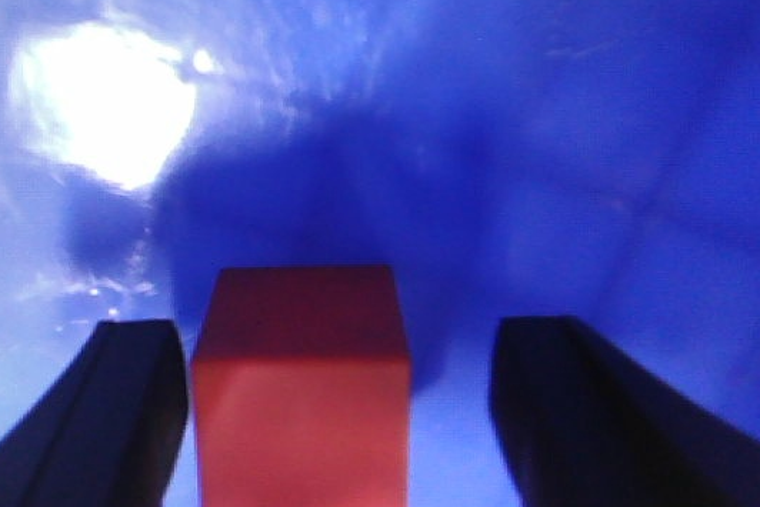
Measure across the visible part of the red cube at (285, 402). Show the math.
Actual size: about 3.6 cm
Opposite edges: (193, 403), (409, 401)
Size in pixels = sqrt((409 - 193)^2 + (403 - 401)^2) = 216 px
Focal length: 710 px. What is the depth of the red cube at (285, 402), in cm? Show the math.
Depth = focal length * actual size / size in pixels = 710 * 3.6 / 216 = 11.8 cm
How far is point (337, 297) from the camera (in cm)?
13.8
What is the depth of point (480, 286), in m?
0.162
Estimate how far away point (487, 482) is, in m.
0.166
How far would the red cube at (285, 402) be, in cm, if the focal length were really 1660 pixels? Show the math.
Depth = focal length * actual size / size in pixels = 1660 * 3.6 / 216 = 27.7 cm
